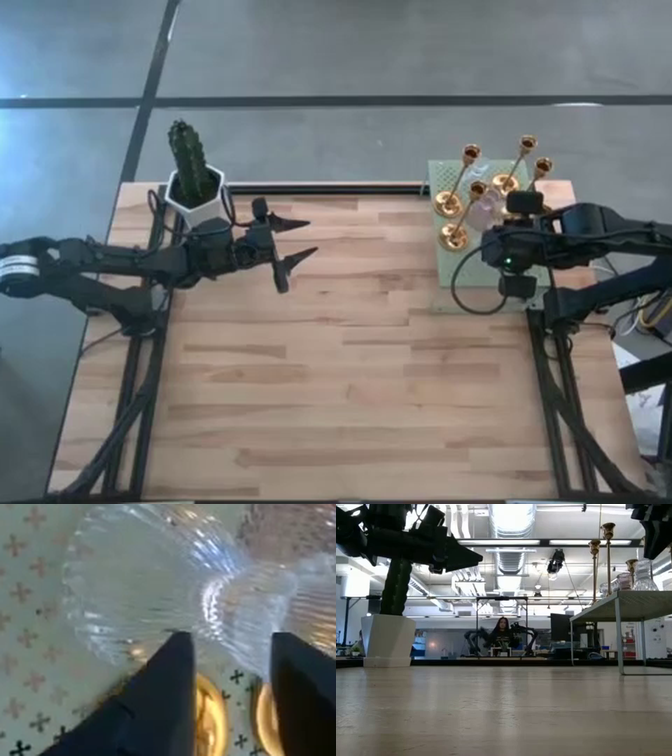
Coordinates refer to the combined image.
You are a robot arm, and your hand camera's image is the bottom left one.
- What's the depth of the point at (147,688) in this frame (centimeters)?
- It's 8.0 centimeters away.
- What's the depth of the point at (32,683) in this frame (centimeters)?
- It's 18.5 centimeters away.
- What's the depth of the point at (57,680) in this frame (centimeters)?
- It's 19.0 centimeters away.
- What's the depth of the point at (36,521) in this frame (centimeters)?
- It's 17.2 centimeters away.
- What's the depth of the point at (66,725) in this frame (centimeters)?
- It's 19.6 centimeters away.
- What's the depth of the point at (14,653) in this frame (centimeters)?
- It's 17.9 centimeters away.
